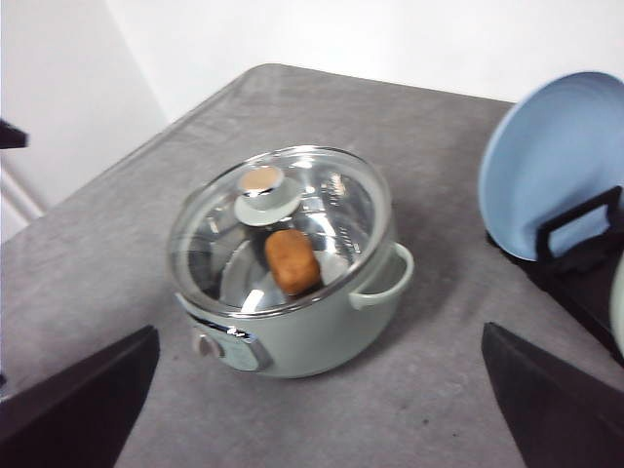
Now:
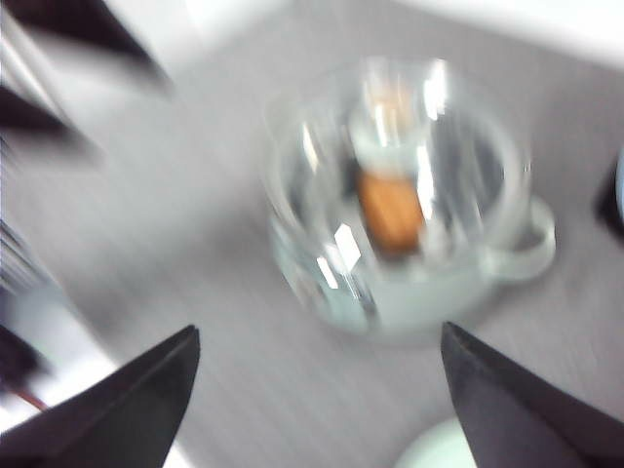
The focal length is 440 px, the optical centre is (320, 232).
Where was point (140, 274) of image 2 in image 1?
[79, 355]
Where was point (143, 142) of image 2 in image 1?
[91, 232]
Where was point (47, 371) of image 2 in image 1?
out of view
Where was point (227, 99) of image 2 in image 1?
[167, 183]
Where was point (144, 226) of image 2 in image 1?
[86, 309]
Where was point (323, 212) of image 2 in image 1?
[238, 274]
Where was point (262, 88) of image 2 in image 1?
[199, 168]
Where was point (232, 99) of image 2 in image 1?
[172, 182]
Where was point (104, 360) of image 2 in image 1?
hidden
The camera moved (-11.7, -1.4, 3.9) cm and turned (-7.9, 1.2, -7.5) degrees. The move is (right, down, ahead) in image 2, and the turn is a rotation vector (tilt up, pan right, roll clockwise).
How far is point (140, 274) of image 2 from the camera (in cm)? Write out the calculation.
In image 1: (79, 355)
Lens distortion: small
Corrected for the turn = (79, 355) rotated by (7.9, -1.2, 7.5) degrees = (63, 261)
Disparity in x = 63 - 140 = -77 px
Pixels from centre = 63 - 320 = -257 px
Depth = (focal length * move right - pixels from centre * move ahead) / disparity = (440 * (-11.7) - (-257) * 3.9) / (-77) = (-5148 - (-1002.3)) / (-77) = -4145.7 / (-77) = 53.8 cm
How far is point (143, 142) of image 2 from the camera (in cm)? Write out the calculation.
In image 1: (91, 232)
Lens distortion: small
Corrected for the turn = (91, 232) rotated by (7.9, -1.2, 7.5) degrees = (82, 139)
Disparity in x = 82 - 143 = -61 px
Pixels from centre = 82 - 320 = -238 px
Depth = (focal length * move right - pixels from centre * move ahead) / disparity = (440 * (-11.7) - (-238) * 3.9) / (-61) = (-5148 - (-928.2)) / (-61) = -4219.8 / (-61) = 69.2 cm
